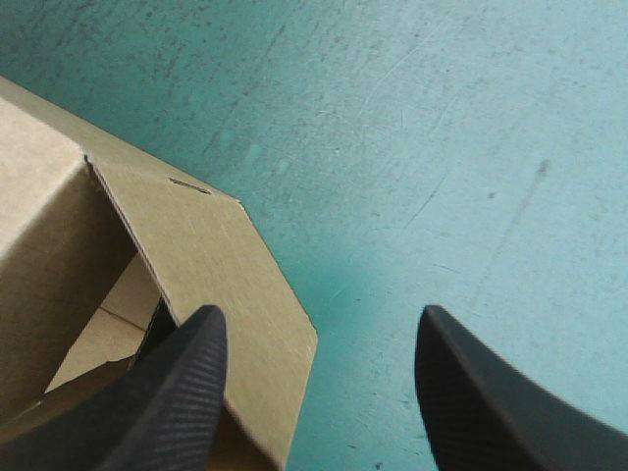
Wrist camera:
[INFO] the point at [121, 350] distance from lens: 12.0 inches
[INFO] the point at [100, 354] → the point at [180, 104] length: 6.6 inches
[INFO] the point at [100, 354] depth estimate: 12.0 inches
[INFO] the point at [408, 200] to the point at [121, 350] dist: 8.0 inches
